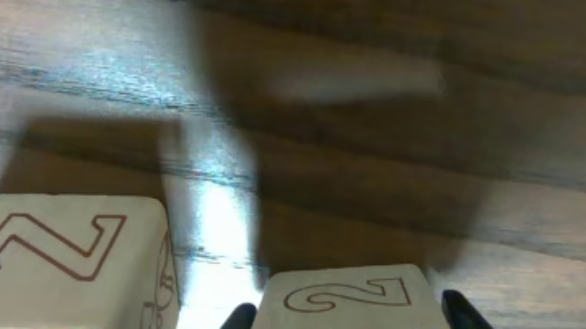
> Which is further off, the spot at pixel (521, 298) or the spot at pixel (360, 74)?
The spot at pixel (521, 298)
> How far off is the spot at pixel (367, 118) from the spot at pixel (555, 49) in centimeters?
~3.1 centimeters
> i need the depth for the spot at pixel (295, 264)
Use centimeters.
~10.1 centimeters
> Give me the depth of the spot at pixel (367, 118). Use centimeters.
~8.5 centimeters
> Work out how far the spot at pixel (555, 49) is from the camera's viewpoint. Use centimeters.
~7.8 centimeters
